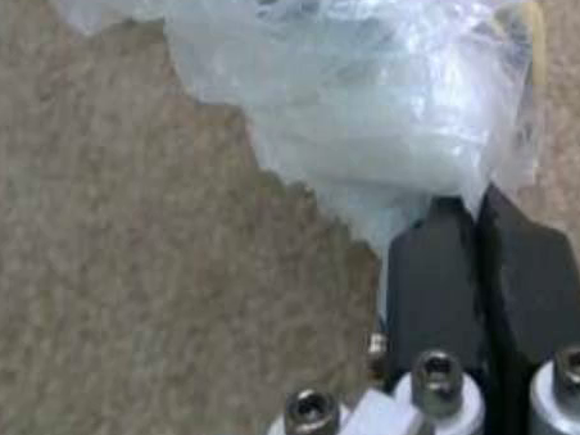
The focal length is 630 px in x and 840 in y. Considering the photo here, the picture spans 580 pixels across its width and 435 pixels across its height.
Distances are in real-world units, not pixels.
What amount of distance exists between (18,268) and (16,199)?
1.3 cm

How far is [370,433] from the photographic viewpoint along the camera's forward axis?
0.251 ft

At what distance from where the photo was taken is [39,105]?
16.3cm

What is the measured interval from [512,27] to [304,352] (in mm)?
68

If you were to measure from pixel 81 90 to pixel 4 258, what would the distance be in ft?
0.12

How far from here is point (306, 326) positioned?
0.14 m

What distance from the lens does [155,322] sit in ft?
0.47

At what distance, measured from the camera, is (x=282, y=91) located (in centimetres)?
12.9

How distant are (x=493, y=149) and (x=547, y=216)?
3.5 cm

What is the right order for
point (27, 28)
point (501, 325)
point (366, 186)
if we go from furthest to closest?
point (27, 28), point (366, 186), point (501, 325)

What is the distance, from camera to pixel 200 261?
0.480 feet

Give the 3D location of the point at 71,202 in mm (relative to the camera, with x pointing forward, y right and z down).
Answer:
(154, -49, -3)

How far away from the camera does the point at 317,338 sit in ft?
0.45

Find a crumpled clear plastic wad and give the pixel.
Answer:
(307, 14)

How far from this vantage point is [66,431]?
0.442 feet

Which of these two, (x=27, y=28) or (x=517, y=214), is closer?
(x=517, y=214)

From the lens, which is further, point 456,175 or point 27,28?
point 27,28

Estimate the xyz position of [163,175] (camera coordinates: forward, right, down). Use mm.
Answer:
(155, -29, -8)
